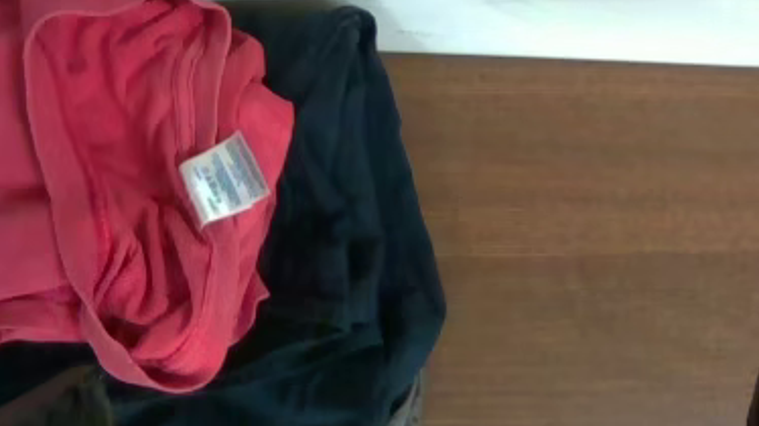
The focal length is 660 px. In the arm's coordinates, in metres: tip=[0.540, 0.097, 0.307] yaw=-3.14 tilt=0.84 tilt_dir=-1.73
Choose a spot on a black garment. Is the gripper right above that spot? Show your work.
Black garment: pixel (305, 394)
Spot straight below the gripper: (342, 415)
Gap right in the image ≈ -0.018 m
Gap up in the image ≈ 0.010 m
Image right, in the arm's axes = (cos(yaw), sin(yaw)) = (cos(-3.14), sin(-3.14)) = (-1.000, -0.002)
Image up, in the arm's axes = (-sin(yaw), cos(yaw)) = (0.002, -1.000)
Move = gap right × image right + gap up × image up = -0.018 × (-1.000, -0.002) + 0.010 × (0.002, -1.000) = (0.018, -0.010) m
Goal = tip + move = (0.540, 0.097) + (0.018, -0.010) = (0.558, 0.087) m
Length of the move = √(0.018² + (-0.010)²) = 0.021 m
Lined up (within 0.02 m)? 0.021 ≥ 0.02, so no
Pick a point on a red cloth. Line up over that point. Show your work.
Red cloth: pixel (35, 94)
Spot straight below the gripper: (342, 415)
Gap right in the image ≈ -0.150 m
Gap up in the image ≈ 0.134 m
Image right, in the arm's axes = (cos(yaw), sin(yaw)) = (cos(-3.14), sin(-3.14)) = (-1.000, -0.002)
Image up, in the arm's axes = (-sin(yaw), cos(yaw)) = (0.002, -1.000)
Move = gap right × image right + gap up × image up = -0.150 × (-1.000, -0.002) + 0.134 × (0.002, -1.000) = (0.150, -0.134) m
Goal = tip + move = (0.540, 0.097) + (0.150, -0.134) = (0.690, -0.037) m
Length of the move = √(0.150² + (-0.134)²) = 0.201 m
Already lined up (within 0.02 m)? 0.201 ≥ 0.02, so no
